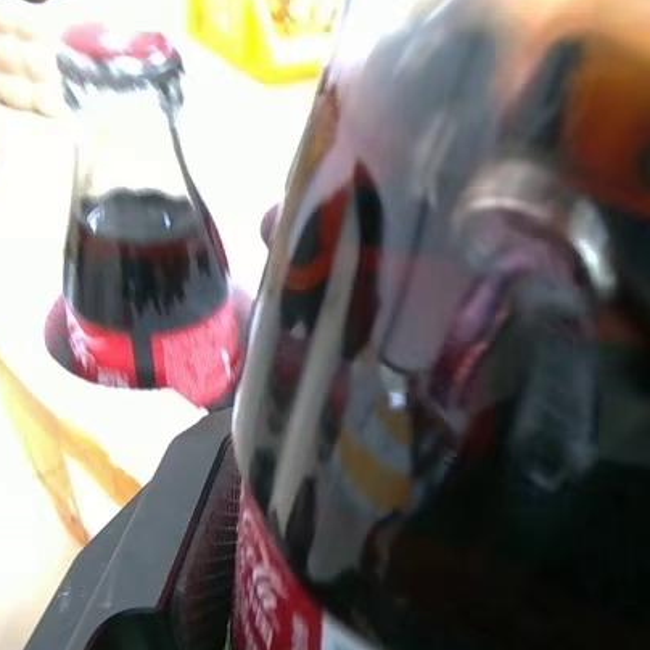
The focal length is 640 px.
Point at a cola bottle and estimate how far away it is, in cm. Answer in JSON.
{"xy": [155, 311], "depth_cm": 18.2}
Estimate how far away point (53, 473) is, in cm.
20.6
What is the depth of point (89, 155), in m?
0.158
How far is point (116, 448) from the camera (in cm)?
16.5
